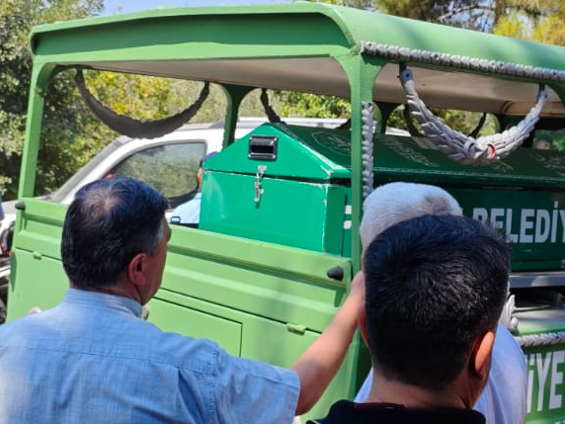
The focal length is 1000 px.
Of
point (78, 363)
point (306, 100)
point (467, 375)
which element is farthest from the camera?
point (306, 100)

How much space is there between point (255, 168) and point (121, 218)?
1.29 m

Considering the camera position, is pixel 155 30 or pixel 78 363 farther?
pixel 155 30

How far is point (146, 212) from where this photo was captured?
2.34 metres

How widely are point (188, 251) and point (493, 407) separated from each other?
1.42 metres

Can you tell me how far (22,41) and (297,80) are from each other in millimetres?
15603

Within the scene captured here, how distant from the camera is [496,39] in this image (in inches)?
116

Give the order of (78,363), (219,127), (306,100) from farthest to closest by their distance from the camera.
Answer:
(306,100)
(219,127)
(78,363)

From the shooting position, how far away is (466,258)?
62.0 inches

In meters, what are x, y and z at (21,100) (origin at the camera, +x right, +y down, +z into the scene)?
(-4.77, -2.08, 19.05)

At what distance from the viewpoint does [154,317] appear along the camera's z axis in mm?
3543

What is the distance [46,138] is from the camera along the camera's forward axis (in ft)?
60.4

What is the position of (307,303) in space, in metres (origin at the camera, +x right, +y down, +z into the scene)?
(0.08, 0.26, 2.87)

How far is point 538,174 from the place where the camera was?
3846mm

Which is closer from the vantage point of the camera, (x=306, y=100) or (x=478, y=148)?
(x=478, y=148)

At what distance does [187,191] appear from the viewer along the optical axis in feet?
26.4

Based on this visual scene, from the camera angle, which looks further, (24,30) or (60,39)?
(24,30)

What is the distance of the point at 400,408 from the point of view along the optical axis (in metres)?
1.52

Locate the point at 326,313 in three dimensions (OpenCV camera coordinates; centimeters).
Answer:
(12, 28, 278)

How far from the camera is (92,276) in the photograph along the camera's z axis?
90.2 inches

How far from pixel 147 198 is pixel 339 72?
1580 millimetres

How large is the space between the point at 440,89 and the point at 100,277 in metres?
2.20

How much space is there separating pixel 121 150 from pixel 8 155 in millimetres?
11415
